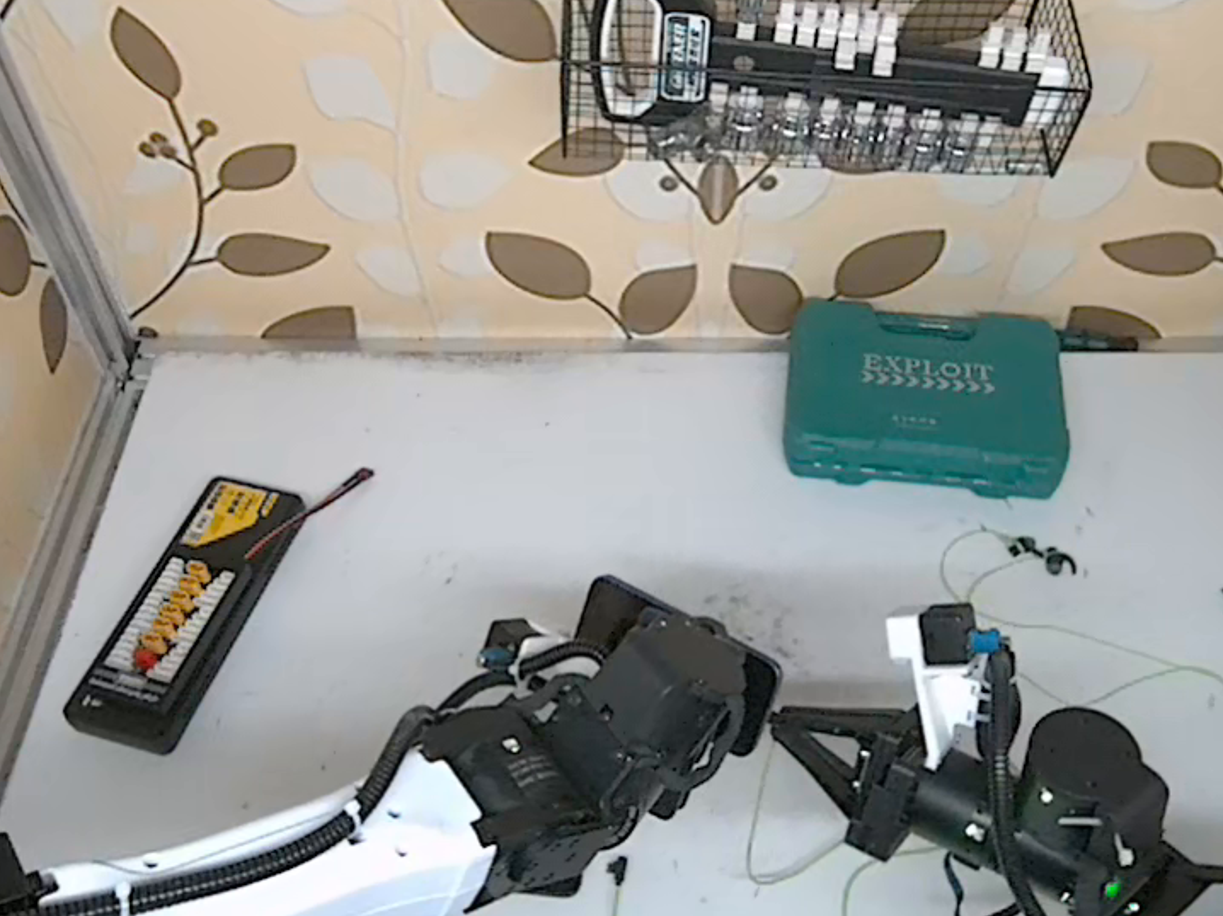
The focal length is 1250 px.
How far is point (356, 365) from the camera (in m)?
1.233
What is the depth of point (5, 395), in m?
1.086
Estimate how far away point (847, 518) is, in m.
1.098
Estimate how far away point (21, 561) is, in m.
1.126
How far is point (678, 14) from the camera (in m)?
0.839
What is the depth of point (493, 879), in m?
0.556
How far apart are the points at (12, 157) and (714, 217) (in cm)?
61.5
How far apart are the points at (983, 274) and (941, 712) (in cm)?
59.4
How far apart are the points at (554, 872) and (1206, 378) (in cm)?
90.0
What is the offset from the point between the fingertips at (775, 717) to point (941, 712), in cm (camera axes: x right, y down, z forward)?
8.9, -1.7, -6.9
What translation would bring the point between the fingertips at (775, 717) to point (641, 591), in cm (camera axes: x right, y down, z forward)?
-8.6, -7.7, 3.7
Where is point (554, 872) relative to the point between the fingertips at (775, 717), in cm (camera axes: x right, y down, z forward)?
-12.8, 3.1, -21.2
